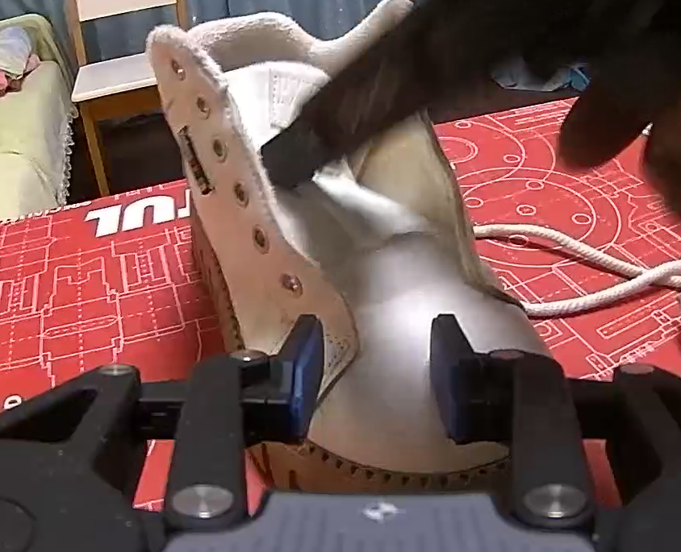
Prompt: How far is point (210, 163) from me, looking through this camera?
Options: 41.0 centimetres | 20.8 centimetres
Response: 20.8 centimetres

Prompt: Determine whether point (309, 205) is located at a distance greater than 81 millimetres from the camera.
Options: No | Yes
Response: Yes

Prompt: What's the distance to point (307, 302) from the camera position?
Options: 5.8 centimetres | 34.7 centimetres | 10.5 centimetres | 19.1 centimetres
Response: 19.1 centimetres

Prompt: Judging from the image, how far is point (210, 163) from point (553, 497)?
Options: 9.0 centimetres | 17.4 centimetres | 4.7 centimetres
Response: 17.4 centimetres

